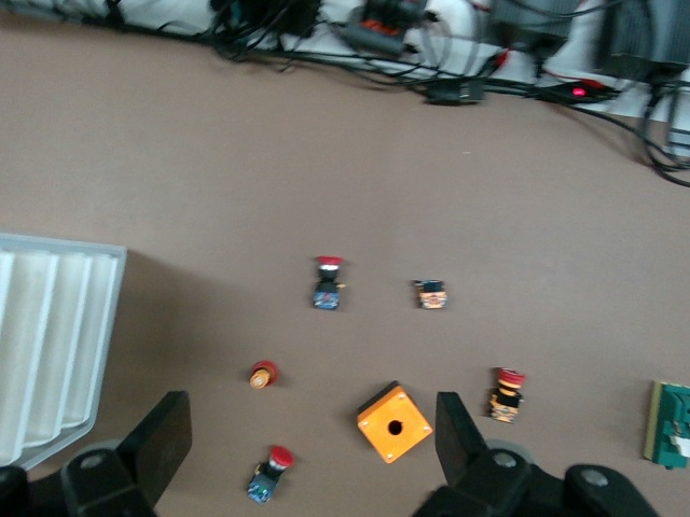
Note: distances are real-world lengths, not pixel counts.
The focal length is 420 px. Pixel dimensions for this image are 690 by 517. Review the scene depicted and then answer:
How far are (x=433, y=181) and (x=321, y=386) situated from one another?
1.186 ft

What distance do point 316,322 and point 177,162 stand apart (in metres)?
0.330

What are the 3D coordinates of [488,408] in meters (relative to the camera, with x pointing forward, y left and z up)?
(0.645, -0.218, -0.226)

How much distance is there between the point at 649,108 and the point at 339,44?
49.0cm

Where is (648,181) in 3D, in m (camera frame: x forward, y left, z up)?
(0.652, -0.473, 0.129)

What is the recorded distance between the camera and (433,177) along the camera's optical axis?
0.650 metres

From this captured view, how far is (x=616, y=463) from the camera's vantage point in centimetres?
64.5

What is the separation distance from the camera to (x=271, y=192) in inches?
25.50

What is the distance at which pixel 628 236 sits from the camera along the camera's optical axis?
2.137ft

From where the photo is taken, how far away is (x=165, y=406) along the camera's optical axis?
5.35 inches

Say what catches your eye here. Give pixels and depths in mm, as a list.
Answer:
- orange cube box (395, 423): 586 mm

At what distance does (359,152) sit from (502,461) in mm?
589

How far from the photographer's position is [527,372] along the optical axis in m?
0.646

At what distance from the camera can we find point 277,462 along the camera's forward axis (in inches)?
24.16

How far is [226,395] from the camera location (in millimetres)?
642
